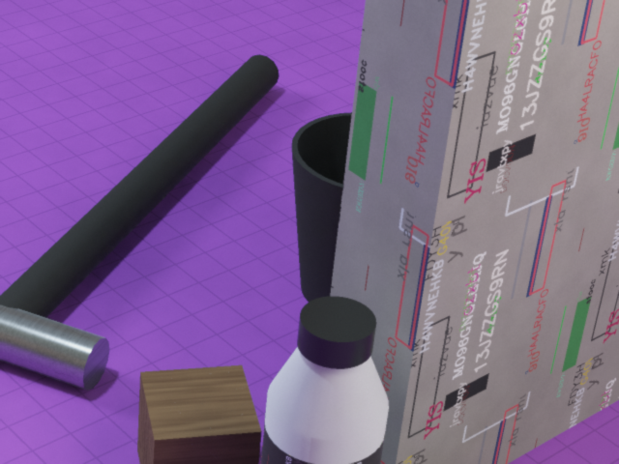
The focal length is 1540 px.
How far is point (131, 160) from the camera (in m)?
0.939
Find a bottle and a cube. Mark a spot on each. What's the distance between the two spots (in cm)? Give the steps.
Bottle: pixel (328, 391), depth ≈ 59.5 cm
Cube: pixel (197, 417), depth ≈ 67.2 cm
Difference across the image ≈ 5.9 cm
Depth difference = 67.2 − 59.5 = 7.7 cm
Total distance = √(difference across the image² + depth difference²) = √(5.9² + 7.7²) = 9.7 cm
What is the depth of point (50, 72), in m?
1.025
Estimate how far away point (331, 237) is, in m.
0.789
